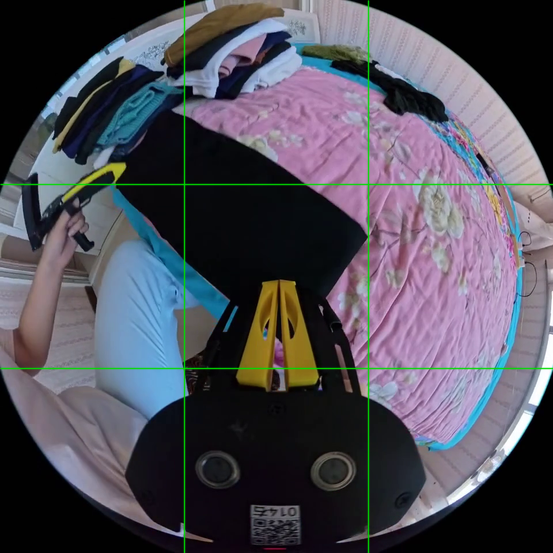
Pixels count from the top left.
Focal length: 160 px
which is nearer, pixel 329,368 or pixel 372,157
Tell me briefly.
Pixel 329,368.
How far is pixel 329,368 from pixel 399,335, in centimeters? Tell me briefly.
Around 24.3 cm, point to point.
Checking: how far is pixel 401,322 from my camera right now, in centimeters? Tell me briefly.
Roughly 21.5 cm from the viewpoint.
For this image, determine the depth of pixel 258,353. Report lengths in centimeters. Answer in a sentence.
The camera is 6.8 cm from pixel 258,353.
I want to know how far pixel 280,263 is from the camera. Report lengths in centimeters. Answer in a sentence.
The camera is 22.0 cm from pixel 280,263.
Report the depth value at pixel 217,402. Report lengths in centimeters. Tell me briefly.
About 4.5 cm from the camera.
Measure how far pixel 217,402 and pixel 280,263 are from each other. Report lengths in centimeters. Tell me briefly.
About 18.8 cm.
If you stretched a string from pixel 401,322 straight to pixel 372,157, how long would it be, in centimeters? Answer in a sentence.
They're about 32.9 cm apart.
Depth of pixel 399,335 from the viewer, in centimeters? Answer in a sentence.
I'd say 21.3 cm.
